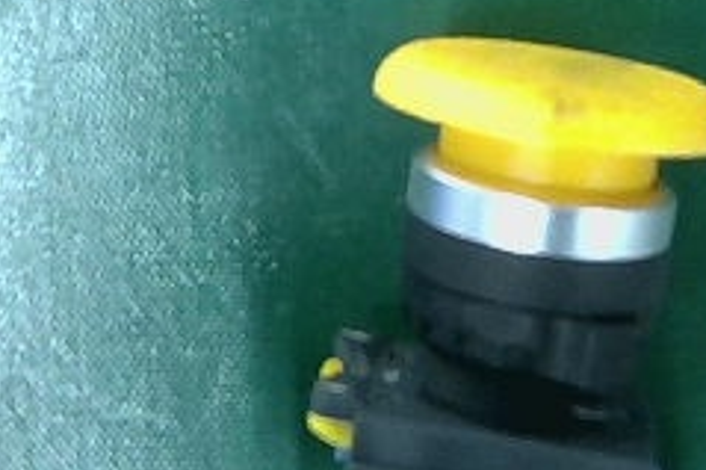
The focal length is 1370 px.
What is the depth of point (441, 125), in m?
0.168
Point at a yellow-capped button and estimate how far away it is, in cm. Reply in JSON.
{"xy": [568, 125], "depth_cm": 15.7}
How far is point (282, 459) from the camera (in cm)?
17.3
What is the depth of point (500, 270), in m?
0.160
